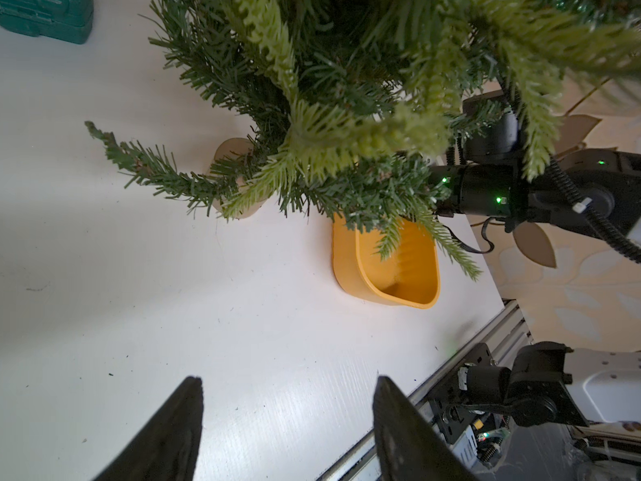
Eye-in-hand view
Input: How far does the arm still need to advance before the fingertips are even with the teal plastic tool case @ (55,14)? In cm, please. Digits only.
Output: 26.2
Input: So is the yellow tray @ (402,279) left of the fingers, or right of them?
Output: right
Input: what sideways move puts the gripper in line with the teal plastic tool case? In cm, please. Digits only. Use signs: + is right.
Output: -22.6
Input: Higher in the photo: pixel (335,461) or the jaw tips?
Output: the jaw tips
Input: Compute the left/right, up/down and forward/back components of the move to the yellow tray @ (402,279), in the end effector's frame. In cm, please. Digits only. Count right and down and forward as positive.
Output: [18.4, 17.1, 30.3]
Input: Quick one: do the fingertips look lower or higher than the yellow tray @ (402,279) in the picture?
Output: lower
